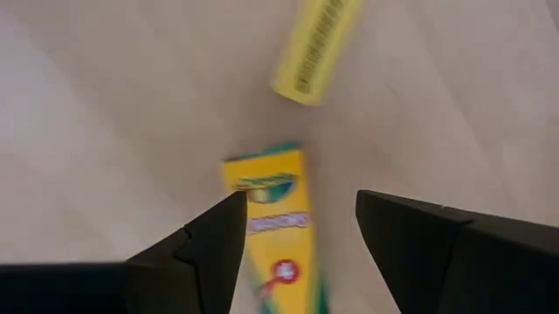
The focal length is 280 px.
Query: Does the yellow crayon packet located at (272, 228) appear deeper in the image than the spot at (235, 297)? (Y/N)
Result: N
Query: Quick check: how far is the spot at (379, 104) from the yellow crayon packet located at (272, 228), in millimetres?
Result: 76 mm
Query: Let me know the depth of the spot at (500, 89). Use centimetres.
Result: 12.7 cm
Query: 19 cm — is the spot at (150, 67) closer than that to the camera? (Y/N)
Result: Y
